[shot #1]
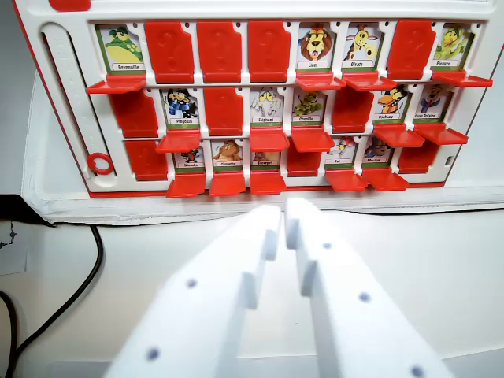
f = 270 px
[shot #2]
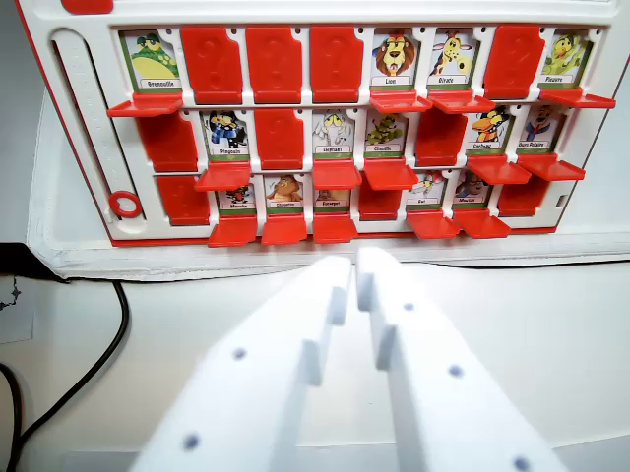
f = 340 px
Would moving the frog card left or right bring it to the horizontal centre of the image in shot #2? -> right
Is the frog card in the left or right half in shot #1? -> left
